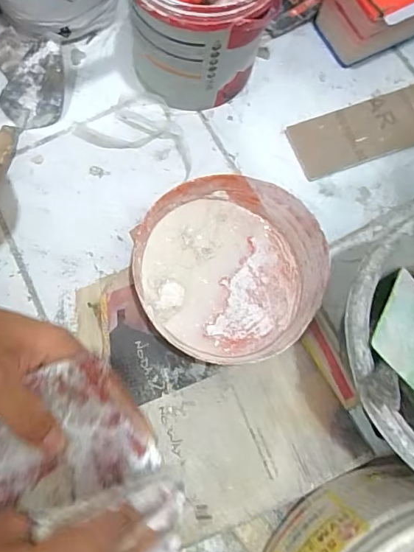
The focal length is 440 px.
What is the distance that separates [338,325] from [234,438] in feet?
0.604

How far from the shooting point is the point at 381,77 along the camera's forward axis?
2.066 feet

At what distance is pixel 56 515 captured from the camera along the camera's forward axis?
0.241 meters

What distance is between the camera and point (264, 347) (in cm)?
52.5

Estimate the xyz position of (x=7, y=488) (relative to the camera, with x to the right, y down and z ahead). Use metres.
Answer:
(-0.124, 0.129, 0.274)

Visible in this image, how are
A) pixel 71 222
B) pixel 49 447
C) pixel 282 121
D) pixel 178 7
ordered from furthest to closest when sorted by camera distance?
pixel 282 121 → pixel 71 222 → pixel 178 7 → pixel 49 447

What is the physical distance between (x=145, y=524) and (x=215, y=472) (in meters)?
0.245

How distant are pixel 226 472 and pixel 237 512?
0.038 meters

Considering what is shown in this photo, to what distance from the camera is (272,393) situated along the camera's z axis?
20.55 inches

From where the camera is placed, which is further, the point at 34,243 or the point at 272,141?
the point at 272,141

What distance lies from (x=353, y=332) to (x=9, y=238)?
0.409 m

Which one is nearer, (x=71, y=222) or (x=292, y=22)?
(x=71, y=222)

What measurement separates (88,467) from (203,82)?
447mm

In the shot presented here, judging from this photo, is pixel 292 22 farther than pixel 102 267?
Yes

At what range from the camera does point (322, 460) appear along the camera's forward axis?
51.5cm

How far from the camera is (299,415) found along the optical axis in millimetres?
522

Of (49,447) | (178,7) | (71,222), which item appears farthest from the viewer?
(71,222)

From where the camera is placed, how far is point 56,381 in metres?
0.272

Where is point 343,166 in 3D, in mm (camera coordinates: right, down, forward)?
(180, -149, 598)

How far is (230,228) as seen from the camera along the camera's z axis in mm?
556

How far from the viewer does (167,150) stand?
577 mm

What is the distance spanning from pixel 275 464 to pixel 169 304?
0.201 meters

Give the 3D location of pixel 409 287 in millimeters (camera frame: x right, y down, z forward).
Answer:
(220, 8, 518)
